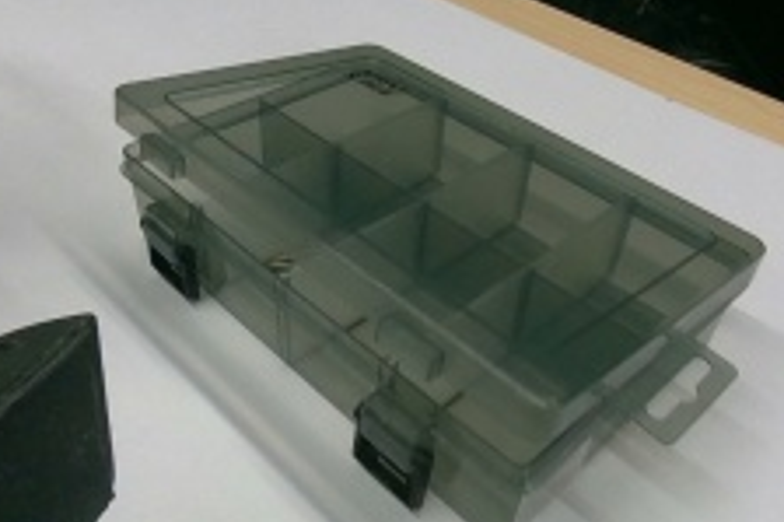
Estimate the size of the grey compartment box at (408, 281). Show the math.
Real size ≈ 20.6 cm
Edges: (135, 141), (683, 423)
Size in the image = √((683 - 135)² + (423 - 141)²) = 616 px
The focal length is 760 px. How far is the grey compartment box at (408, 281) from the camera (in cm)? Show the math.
Distance = focal length × real size / size in the image = 760 × 20.6 / 616 = 25.4 cm
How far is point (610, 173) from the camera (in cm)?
28.8
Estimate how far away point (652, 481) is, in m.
0.238
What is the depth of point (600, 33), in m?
0.549
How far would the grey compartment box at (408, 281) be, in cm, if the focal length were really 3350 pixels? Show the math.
Distance = focal length × real size / size in the image = 3350 × 20.6 / 616 = 112.0 cm
